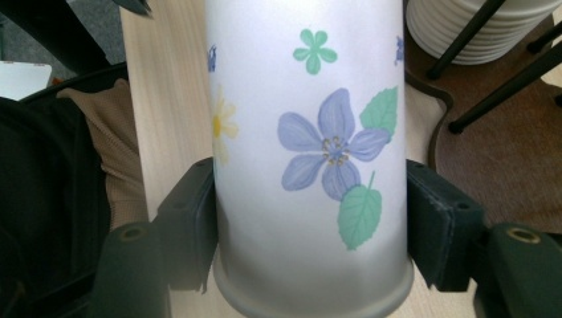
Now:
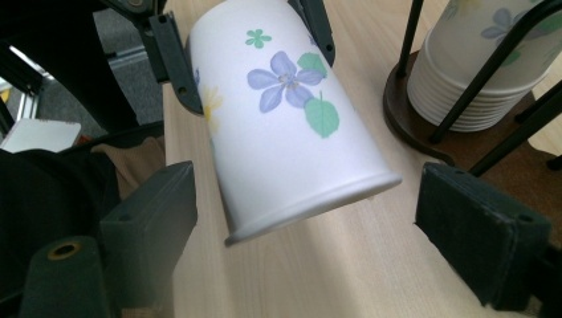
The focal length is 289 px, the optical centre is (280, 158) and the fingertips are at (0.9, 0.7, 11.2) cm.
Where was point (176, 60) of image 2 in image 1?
out of view
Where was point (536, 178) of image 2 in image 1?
[541, 116]
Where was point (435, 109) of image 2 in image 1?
[436, 37]
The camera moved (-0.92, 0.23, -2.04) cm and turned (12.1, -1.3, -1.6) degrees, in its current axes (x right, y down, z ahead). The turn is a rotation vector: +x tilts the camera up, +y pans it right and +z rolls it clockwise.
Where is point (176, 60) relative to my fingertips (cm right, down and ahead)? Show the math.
In image 1: out of view, so can't triangulate
Depth by eye: about 9.5 cm
Right of the camera = (x - centre x) * depth / focal length = (176 - 280) * 9.5 / 289 = -3.4 cm
Down from the camera = (y - centre y) * depth / focal length = (60 - 158) * 9.5 / 289 = -3.2 cm
From the fingertips = (right, down, depth) - fingertips = (-3.4, -3.2, 9.5) - (0.9, 0.7, 11.2) = (-4.3, -3.9, -1.7) cm
Between the fingers? no
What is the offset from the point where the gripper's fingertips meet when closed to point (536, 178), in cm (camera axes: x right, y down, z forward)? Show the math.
In image 1: (541, 116)
Lens distortion: small
Corrected for the turn = (541, 116) rotated by (-12.1, 1.3, 1.6) degrees = (552, 185)
Parallax in x = 552 - 536 = 16 px
Pixels from centre = 552 - 280 = 272 px
Depth = (focal length * move right - pixels from centre * move ahead) / parallax = (289 * (-0.92) - 272 * (-2.04)) / 16 = (-265.88 - (-554.88)) / 16 = 289 / 16 = 18.1 cm
Right of the camera: about 16.2 cm
Down from the camera: about 1.2 cm
From the fingertips = (right, down, depth) - fingertips = (16.2, 1.2, 18.1) - (0.9, 0.7, 11.2) = (15.3, 0.5, 6.9) cm
Between the fingers? no
